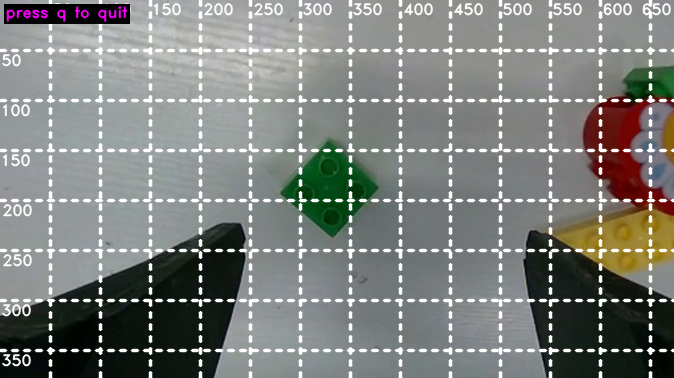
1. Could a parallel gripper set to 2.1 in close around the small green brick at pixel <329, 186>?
Yep.
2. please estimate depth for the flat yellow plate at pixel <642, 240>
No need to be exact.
Around 11 in.
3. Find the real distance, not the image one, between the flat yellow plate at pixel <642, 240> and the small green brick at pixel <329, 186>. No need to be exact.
Around 7 in.
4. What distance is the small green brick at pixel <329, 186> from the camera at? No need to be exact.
Around 9 in.
